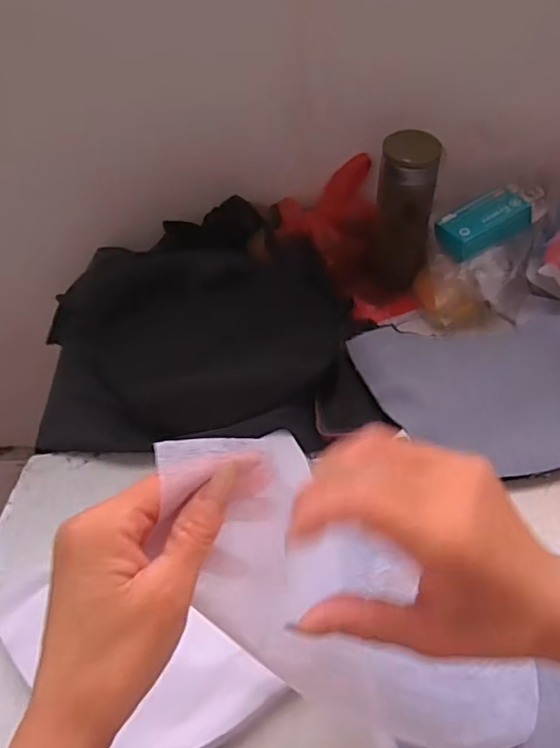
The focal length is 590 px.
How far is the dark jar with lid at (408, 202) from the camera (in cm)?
69.3
